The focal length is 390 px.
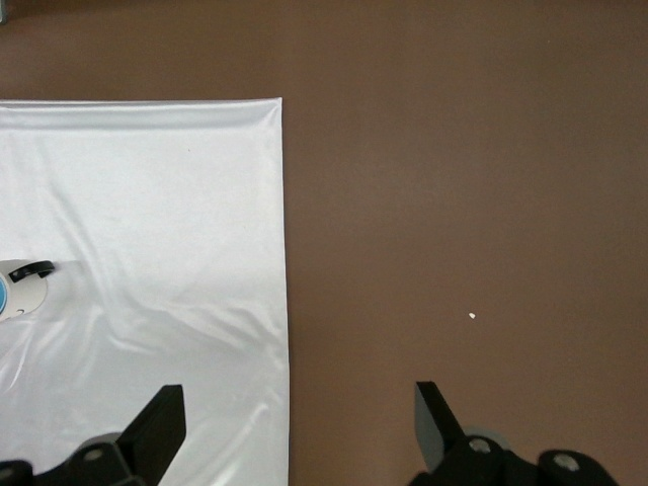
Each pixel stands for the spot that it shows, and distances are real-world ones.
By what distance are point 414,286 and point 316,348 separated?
0.625ft

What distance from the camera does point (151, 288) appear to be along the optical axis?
62.8 cm

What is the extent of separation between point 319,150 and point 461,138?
0.749 ft

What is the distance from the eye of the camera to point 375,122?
624 millimetres

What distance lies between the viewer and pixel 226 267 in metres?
0.630

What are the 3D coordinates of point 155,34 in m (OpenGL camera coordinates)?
(-0.269, 0.330, -0.610)

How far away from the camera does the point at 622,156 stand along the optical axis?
2.070ft

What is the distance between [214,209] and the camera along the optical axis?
0.625 meters

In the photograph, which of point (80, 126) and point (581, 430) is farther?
point (581, 430)

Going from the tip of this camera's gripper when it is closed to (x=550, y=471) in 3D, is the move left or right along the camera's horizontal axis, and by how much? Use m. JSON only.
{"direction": "right", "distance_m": 0.064}

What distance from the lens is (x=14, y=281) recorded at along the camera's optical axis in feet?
1.812

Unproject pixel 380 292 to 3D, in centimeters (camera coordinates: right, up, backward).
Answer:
(8.7, -7.7, -63.8)

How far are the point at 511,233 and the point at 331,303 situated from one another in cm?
31.5

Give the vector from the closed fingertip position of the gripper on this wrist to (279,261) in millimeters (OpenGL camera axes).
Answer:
(-64, 32, -468)

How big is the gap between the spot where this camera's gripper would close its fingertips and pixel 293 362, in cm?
50.0

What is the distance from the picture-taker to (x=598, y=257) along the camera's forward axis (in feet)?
2.097

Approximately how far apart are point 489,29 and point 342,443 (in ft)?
2.348

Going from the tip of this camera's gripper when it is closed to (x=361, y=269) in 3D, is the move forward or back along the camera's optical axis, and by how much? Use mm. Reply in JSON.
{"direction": "forward", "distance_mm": 472}

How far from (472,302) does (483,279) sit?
41mm

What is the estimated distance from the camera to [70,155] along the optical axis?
613 mm

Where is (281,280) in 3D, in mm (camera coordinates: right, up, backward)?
(-72, -59, -634)

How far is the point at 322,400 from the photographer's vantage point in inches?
25.49

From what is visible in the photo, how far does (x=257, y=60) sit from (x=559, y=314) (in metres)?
0.640
